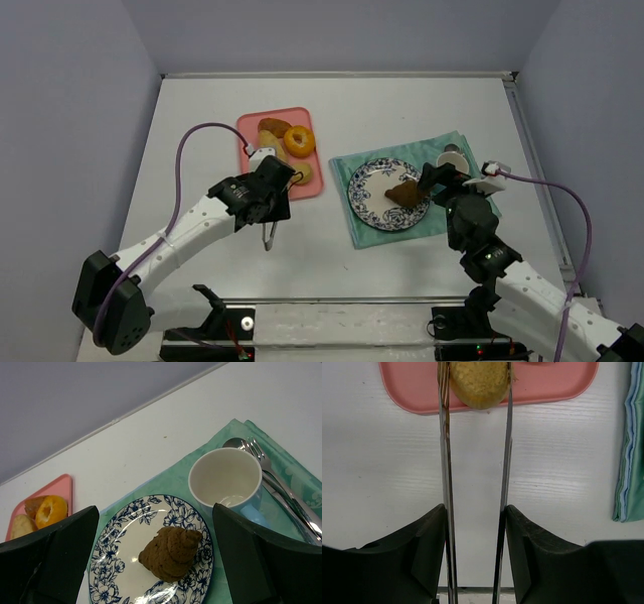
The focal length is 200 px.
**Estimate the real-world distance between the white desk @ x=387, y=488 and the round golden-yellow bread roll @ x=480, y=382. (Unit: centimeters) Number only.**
16.1

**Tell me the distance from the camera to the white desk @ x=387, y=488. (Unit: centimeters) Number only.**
23.6

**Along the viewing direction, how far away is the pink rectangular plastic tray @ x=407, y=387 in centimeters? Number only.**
20.3

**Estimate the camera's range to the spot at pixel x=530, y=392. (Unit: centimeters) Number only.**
21.3

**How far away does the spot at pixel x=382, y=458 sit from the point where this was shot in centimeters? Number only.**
22.5

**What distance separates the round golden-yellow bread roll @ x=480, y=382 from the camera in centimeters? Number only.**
16.3

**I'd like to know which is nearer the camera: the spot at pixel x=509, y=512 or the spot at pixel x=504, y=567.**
spot at pixel x=509, y=512

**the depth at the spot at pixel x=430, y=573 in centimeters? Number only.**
9.9

